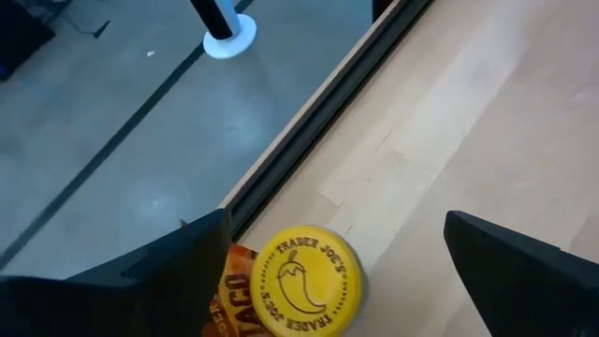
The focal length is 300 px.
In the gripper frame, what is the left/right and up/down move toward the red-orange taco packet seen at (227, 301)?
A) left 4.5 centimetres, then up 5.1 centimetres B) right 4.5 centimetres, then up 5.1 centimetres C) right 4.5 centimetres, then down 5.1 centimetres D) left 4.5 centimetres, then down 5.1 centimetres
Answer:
D)
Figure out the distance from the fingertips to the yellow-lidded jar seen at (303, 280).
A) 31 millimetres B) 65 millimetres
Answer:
A)
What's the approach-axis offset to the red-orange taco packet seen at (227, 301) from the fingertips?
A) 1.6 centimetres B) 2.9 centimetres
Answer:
A)
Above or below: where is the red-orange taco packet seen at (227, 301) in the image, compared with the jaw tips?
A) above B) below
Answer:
B)
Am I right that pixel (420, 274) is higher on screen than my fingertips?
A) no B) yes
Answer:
A)
